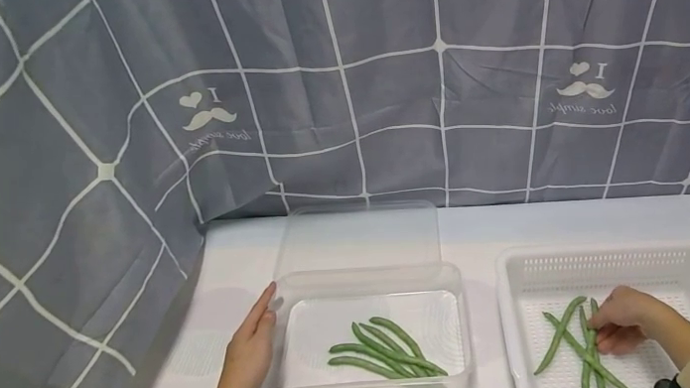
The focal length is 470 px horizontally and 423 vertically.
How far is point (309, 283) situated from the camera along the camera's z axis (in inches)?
33.20

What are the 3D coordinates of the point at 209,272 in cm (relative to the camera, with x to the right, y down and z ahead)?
(-22.7, 14.6, 90.7)

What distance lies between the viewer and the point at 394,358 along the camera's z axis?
0.715 m

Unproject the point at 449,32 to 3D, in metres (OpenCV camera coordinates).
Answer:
(0.151, -0.265, 0.653)

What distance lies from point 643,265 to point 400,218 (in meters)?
0.430

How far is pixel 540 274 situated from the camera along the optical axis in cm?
71.3

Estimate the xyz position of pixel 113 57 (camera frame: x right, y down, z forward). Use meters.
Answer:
(-0.277, -0.187, 0.615)

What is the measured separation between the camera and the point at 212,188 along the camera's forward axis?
907 millimetres

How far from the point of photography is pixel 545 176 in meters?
0.832

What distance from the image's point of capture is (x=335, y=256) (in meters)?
0.871

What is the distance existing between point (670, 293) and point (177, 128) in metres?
0.825

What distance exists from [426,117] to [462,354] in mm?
409

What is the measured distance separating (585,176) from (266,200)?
60.9 centimetres

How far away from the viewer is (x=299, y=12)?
62.8 centimetres

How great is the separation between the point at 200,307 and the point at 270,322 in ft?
0.644

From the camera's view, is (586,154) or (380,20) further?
(586,154)

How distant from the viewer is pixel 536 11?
59.7cm

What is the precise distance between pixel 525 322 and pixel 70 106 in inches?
26.30

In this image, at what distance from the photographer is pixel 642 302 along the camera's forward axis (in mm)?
548

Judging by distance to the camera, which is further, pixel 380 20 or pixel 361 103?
pixel 361 103
